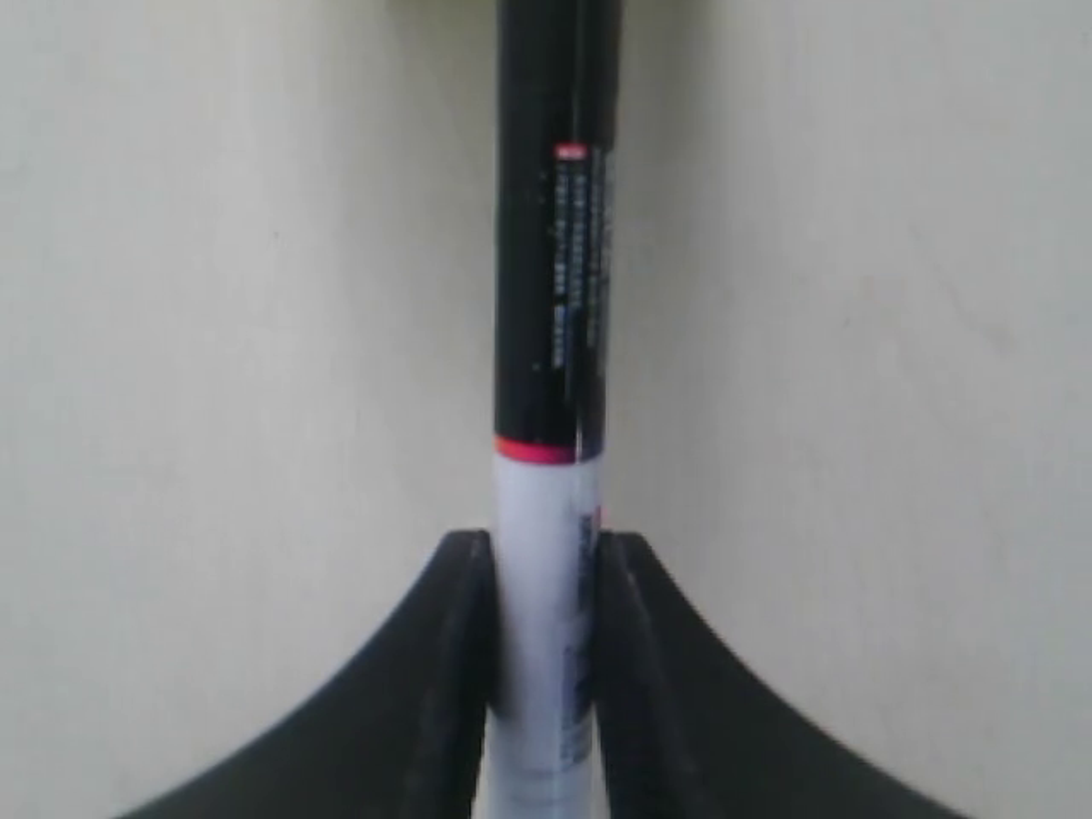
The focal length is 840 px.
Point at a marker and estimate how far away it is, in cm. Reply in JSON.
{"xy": [558, 43], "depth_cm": 8.7}
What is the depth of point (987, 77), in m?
0.117
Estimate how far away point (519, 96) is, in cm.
9.0
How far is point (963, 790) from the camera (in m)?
0.138
